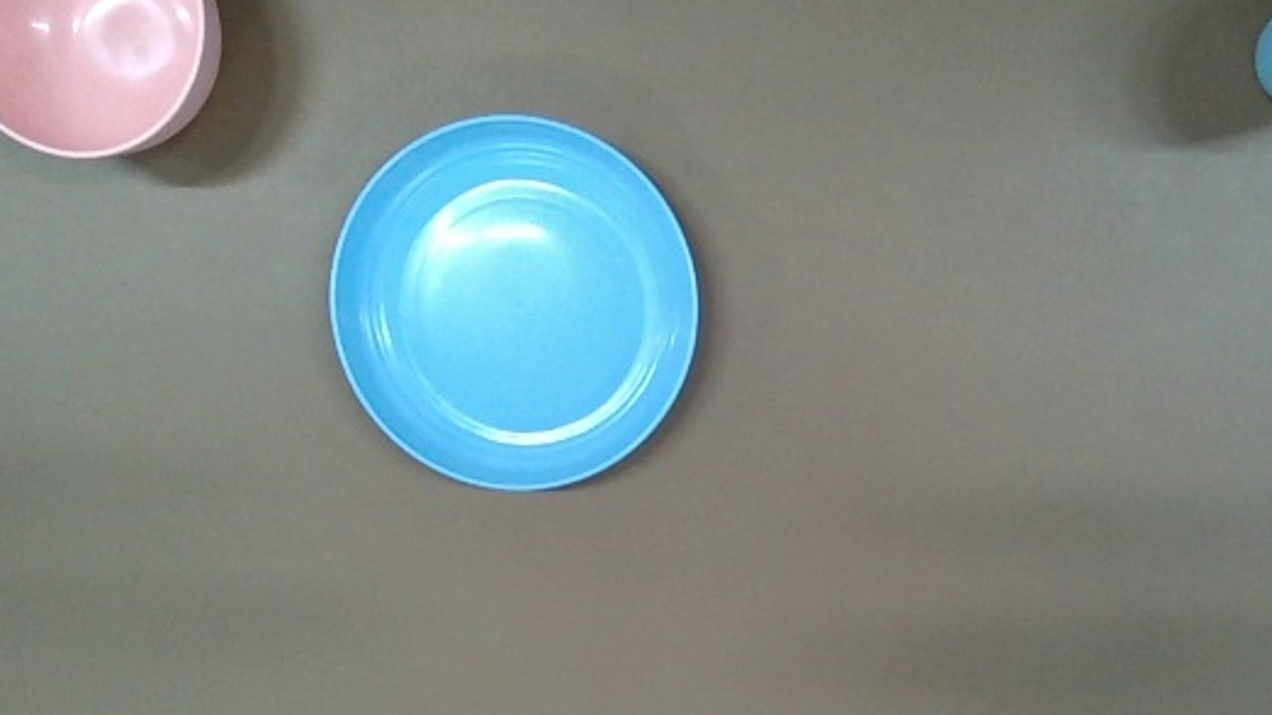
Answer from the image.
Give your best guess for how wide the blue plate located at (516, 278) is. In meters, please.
Roughly 0.198 meters.
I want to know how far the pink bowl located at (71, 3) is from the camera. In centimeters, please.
It's about 49.0 centimeters away.
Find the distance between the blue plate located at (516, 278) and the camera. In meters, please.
It's roughly 0.522 meters from the lens.
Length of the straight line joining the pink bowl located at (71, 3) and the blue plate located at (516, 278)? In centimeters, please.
Approximately 27.0 centimeters.
